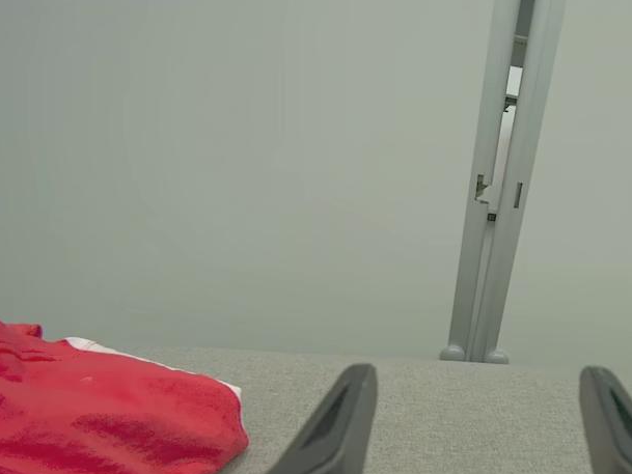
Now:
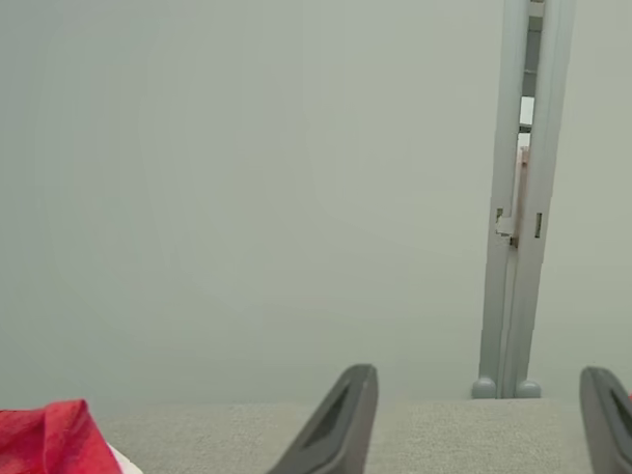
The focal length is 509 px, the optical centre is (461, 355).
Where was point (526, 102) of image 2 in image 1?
[514, 72]
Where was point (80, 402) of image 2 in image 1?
[31, 326]
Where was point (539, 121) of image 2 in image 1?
[526, 88]
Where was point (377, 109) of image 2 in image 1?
[362, 60]
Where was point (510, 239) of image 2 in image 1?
[488, 211]
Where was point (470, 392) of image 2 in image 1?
[439, 356]
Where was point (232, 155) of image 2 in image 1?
[210, 94]
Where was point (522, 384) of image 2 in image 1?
[492, 353]
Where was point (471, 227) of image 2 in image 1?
[451, 191]
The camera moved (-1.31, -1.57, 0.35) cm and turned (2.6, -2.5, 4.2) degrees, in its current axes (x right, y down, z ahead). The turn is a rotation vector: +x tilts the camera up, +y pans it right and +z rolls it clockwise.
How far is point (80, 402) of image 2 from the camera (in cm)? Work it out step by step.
In image 1: (31, 326)
Lens distortion: too large to triangulate
Depth by eye: about 33.4 cm
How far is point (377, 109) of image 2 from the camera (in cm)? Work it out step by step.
In image 1: (362, 60)
Lens distortion: small
Without the rotation = (362, 60) rotated by (-2.6, 2.5, -4.2) degrees = (367, 99)
Shift in x = 367 - 377 = -10 px
Pixels from centre = 367 - 461 = -94 px
Depth = (focal length * move right - pixels from centre * move ahead) / shift = (509 * (-1.31) - (-94) * 0.35) / (-10) = (-666.79 - (-32.9)) / (-10) = -633.89 / (-10) = 63.4 cm
